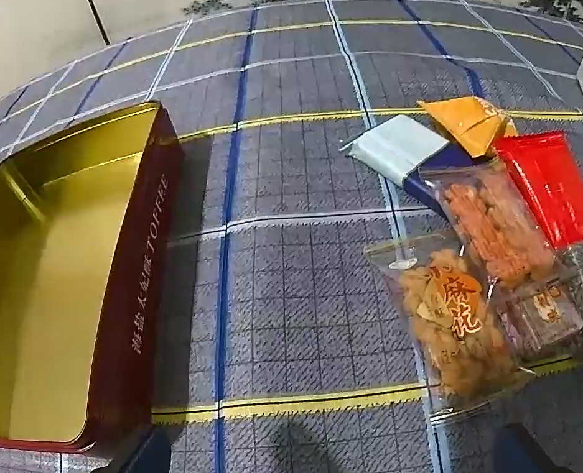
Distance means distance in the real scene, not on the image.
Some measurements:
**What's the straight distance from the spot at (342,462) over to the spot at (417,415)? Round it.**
Close to 4 cm.

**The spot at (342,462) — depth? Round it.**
Looks like 15 cm.

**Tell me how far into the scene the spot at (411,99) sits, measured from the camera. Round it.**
About 30 cm.

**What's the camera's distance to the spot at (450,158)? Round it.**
The depth is 23 cm.

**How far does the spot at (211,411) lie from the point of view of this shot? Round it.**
Somewhere near 17 cm.

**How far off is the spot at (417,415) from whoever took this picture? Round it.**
About 16 cm.

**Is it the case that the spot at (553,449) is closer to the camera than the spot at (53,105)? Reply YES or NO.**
YES.

